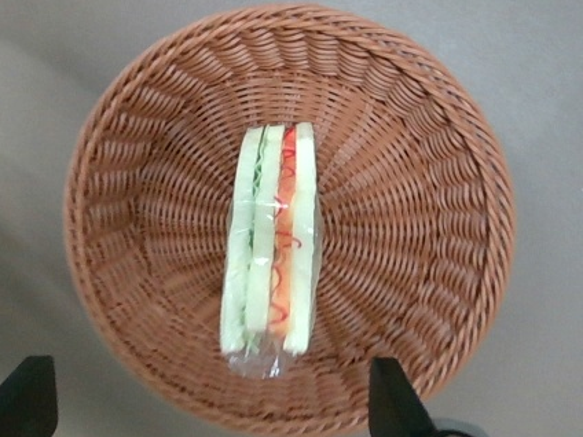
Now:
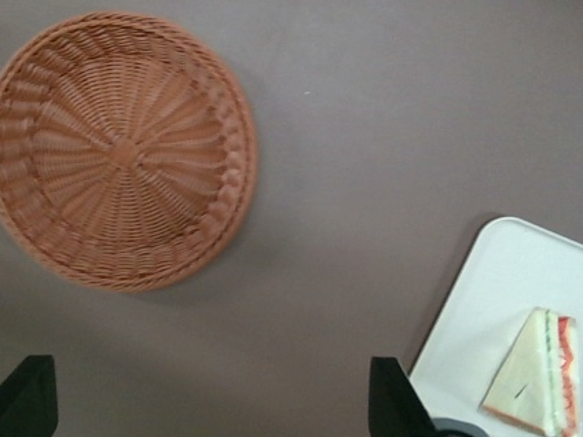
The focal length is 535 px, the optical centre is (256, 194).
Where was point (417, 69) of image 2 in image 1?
out of view
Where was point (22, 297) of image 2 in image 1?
[83, 377]
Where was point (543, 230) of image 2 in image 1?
out of view
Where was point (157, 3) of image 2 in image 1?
[384, 2]
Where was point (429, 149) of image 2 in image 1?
out of view
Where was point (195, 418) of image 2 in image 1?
out of view
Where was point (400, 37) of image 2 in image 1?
out of view
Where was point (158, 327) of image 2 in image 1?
out of view
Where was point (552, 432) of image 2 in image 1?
out of view
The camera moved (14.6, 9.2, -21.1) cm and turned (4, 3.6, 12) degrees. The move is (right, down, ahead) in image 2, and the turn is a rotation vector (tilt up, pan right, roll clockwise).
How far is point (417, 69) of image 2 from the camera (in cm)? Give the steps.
Same point in image 1: out of view, so can't triangulate
Estimated depth ≈ 58.6 cm
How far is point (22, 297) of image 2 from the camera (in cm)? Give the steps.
Same point in image 1: (83, 377)
Lens distortion: small
Corrected for the turn = (83, 377) rotated by (-4, -3.6, -12) degrees = (88, 462)
Parallax in y = 462 − 297 = 165 px
Pixels from centre = 462 − 194 = 268 px
Depth = (focal length × move down − pixels from centre × move ahead) ÷ parallax = (535 × 9.2 − 268 × (-21.1)) ÷ 165 = (4922 − (-5654.8)) ÷ 165 = 10576.8 ÷ 165 = 64.1 cm
